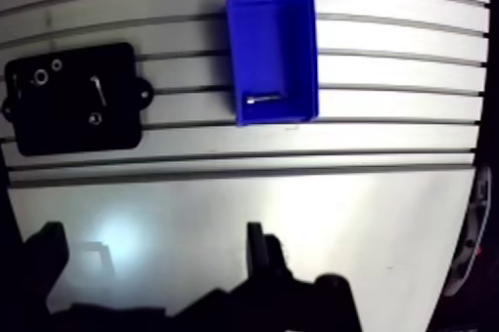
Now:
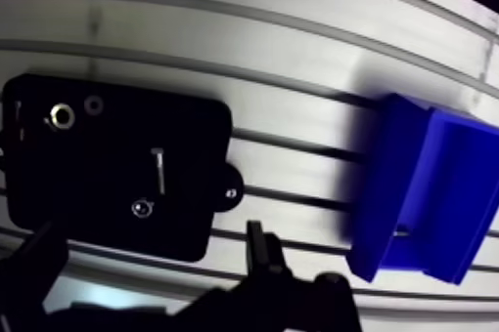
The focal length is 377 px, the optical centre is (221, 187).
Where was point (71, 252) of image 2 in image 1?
[62, 170]
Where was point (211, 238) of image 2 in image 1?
[144, 132]
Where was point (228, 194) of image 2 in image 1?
[143, 95]
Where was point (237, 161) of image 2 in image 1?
[144, 75]
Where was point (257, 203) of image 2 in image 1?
[166, 99]
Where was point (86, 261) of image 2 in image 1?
[73, 173]
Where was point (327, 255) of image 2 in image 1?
[225, 127]
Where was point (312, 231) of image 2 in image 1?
[208, 111]
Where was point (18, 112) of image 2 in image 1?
[15, 82]
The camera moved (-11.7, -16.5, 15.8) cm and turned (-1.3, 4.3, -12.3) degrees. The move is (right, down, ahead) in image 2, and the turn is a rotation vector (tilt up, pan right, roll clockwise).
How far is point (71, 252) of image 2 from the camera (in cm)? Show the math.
Match in image 1: (62, 170)
Lens distortion: too large to triangulate
Depth by eye ≈ 37.3 cm
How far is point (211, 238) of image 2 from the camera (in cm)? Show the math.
Match in image 1: (144, 132)
Lens distortion: small
Without the rotation = (144, 132) rotated by (1.3, -4.3, 12.3) degrees = (129, 104)
Disparity in y = 104 − 238 = -134 px
Pixels from centre = 104 − 187 = -83 px
Depth = (focal length × move down − pixels from centre × move ahead) ÷ disparity = (377 × (-16.5) − (-83) × 15.8) ÷ (-134) = (-6220.5 − (-1311.4)) ÷ (-134) = -4909.1 ÷ (-134) = 36.6 cm
